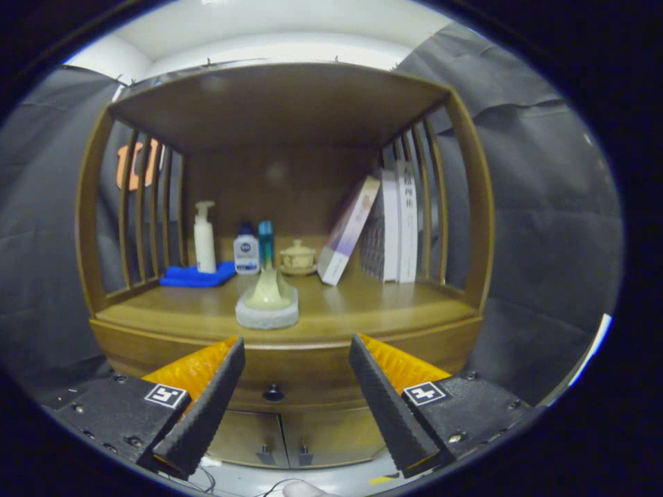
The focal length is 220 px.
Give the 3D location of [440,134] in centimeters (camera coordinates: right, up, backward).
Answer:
(54.0, 59.7, -80.7)

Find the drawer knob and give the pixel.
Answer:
(272, 393)

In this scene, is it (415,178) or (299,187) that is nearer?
(415,178)

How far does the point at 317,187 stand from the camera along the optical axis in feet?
1.840

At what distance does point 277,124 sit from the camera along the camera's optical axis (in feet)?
1.469

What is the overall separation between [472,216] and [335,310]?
25.9 cm

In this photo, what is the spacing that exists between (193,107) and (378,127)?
435 mm

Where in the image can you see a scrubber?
(267, 304)

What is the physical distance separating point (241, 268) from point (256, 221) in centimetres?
14.5

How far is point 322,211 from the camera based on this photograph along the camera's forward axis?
0.570 meters

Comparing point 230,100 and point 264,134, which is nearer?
point 230,100

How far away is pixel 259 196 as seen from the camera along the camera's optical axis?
21.11 inches

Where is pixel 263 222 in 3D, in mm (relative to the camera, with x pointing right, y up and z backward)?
(-166, 74, -528)

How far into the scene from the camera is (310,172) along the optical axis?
21.78 inches

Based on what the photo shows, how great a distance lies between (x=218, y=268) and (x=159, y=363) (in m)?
0.363

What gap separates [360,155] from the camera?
571 mm

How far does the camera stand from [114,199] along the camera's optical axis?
0.628 metres

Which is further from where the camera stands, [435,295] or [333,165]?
[333,165]

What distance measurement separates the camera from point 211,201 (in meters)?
0.489
